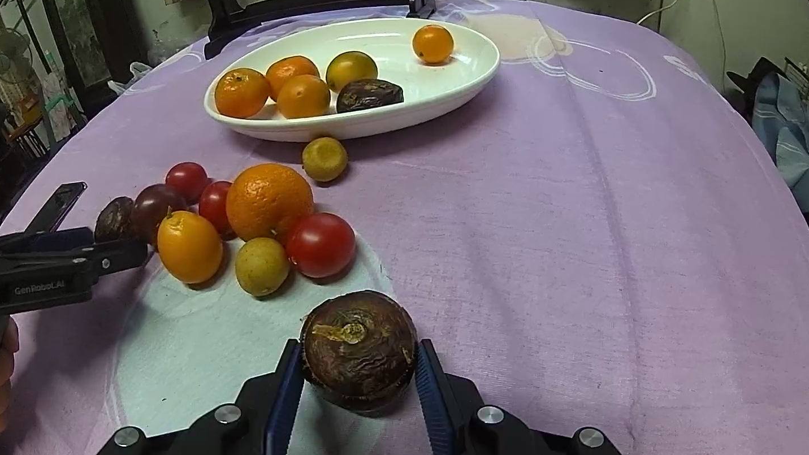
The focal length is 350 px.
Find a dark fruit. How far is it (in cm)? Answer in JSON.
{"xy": [359, 336], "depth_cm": 11.1}
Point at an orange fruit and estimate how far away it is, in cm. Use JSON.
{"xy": [268, 195], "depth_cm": 15.5}
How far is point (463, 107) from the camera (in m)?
0.24
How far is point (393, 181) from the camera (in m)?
0.20
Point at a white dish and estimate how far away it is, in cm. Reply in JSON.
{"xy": [425, 101], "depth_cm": 18.2}
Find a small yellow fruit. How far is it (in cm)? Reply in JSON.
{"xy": [325, 160], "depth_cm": 19.1}
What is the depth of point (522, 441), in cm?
6.5
